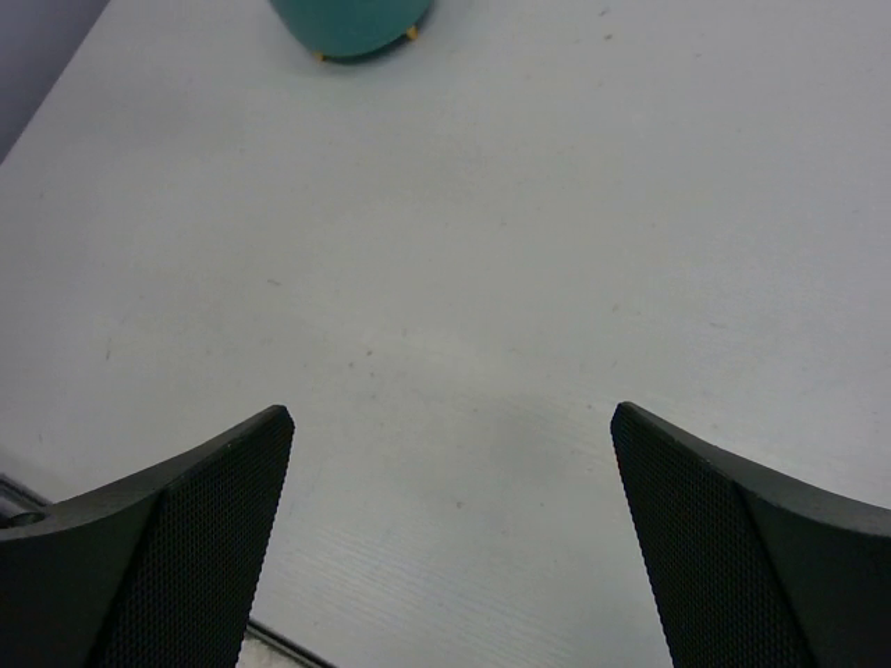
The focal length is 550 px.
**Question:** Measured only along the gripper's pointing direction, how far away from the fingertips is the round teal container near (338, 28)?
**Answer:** 16 in or so.

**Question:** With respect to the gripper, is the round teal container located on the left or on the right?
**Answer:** My answer: left.

